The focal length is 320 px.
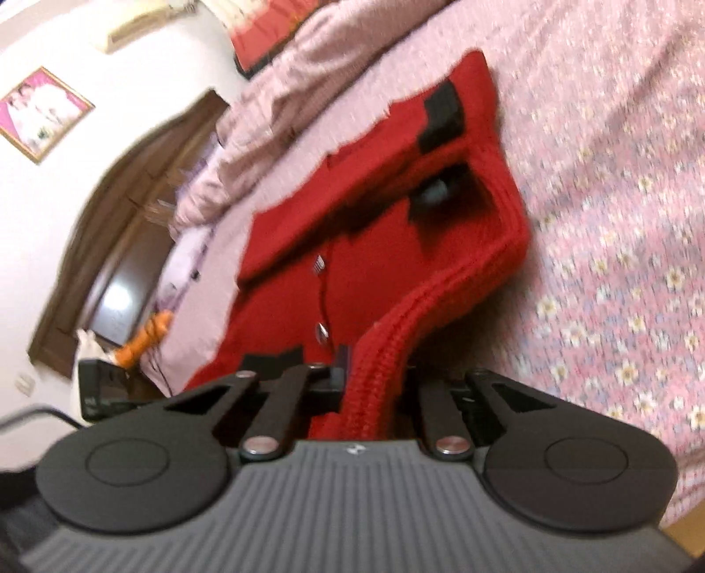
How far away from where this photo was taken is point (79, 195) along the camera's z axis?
125.2 cm

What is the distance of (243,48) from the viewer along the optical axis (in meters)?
2.203

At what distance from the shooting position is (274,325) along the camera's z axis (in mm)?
371

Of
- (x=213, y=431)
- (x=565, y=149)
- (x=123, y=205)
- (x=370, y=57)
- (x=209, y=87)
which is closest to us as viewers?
(x=213, y=431)

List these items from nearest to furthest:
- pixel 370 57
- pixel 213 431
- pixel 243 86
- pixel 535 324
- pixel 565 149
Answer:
1. pixel 213 431
2. pixel 535 324
3. pixel 565 149
4. pixel 370 57
5. pixel 243 86

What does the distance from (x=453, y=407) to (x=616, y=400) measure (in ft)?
0.308

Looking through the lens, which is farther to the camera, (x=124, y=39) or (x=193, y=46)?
(x=193, y=46)

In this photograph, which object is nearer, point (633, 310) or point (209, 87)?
point (633, 310)

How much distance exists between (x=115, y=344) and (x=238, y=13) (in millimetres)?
2669

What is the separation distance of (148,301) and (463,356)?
1.504 meters

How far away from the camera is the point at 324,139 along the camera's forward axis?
634 millimetres

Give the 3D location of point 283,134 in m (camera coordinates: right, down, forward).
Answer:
(-0.206, -0.378, 0.843)

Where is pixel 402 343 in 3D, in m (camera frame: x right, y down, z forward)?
(0.013, 0.021, 0.096)

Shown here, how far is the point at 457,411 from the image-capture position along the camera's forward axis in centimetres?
6.9

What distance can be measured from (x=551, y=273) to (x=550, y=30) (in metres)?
0.285

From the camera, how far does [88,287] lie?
1.159 metres

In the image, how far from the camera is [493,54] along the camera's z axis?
29.7 cm

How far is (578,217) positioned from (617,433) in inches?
5.77

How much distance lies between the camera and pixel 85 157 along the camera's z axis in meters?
1.298

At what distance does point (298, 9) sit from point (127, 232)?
2.127 meters

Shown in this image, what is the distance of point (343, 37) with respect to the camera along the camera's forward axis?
0.638 metres

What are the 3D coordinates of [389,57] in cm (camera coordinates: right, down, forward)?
(7.1, -47.8, 62.5)

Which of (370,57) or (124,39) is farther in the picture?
(124,39)
